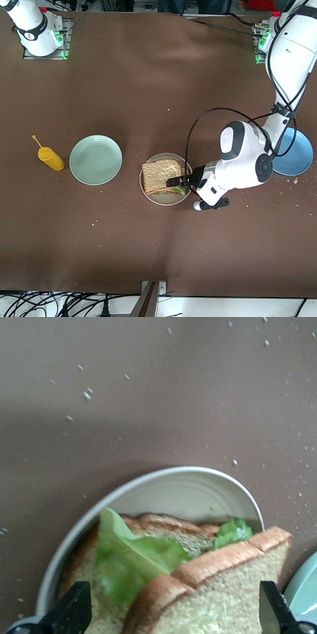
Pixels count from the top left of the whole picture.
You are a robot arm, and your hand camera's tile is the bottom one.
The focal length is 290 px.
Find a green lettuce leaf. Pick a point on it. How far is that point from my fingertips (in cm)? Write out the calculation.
Where the fingertips would meet: at (175, 587), depth ≈ 16.4 cm
Green lettuce leaf: at (129, 557), depth ≈ 19.5 cm
Ahead = object depth - fingertip depth = 19.5 - 16.4 = 3.1 cm
Right of the fingertips ≈ -3.3 cm
Down from the fingertips ≈ -0.9 cm
Distance = sqrt(ahead^2 + right^2 + down^2) = sqrt(3.1^2 + (-3.3)^2 + (-0.9)^2) = 4.6 cm
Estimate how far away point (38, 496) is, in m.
0.19
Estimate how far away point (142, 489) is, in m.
0.22
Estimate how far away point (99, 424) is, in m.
0.20
